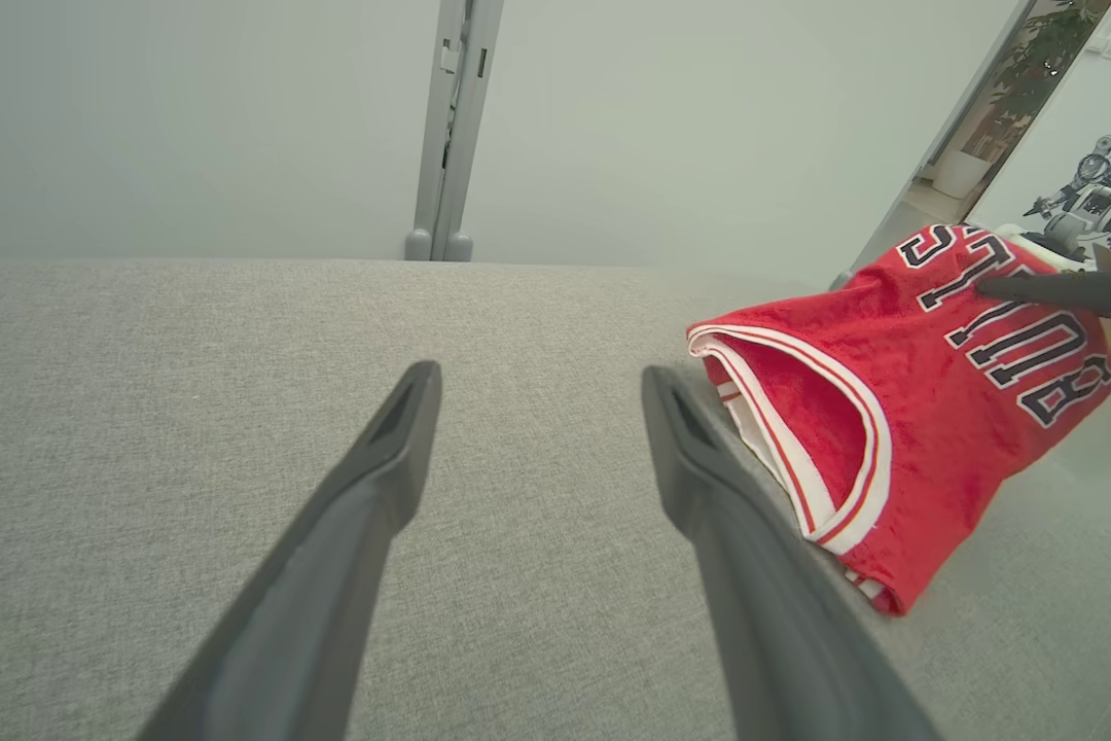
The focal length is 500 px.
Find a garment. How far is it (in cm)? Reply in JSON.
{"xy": [903, 384], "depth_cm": 29.8}
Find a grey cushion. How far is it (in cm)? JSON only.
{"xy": [121, 404], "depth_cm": 23.4}
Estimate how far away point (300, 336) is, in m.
0.306
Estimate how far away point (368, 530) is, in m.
0.070
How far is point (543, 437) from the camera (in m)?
0.284
